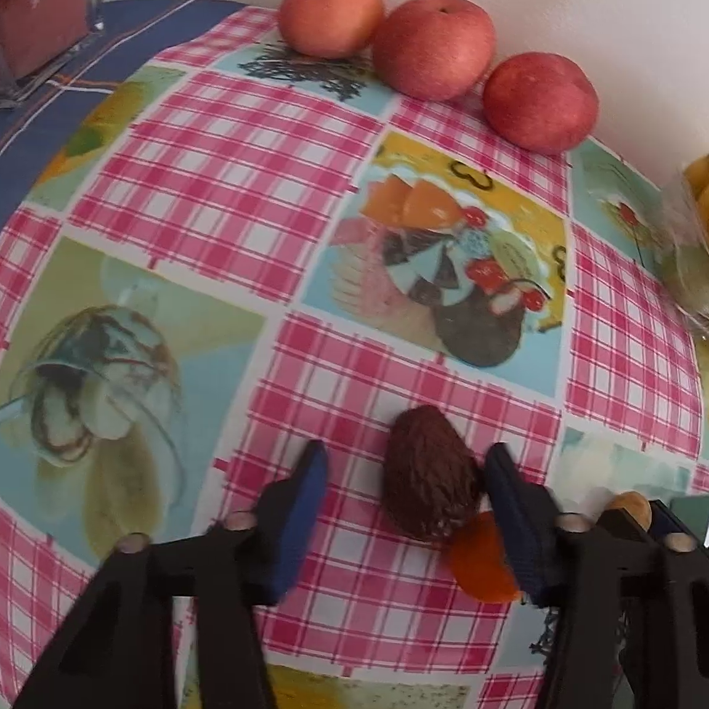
Input: How wide do my fingers need to spread to hold the wrinkled dark fruit seen at (431, 475)?
Output: 3.3 centimeters
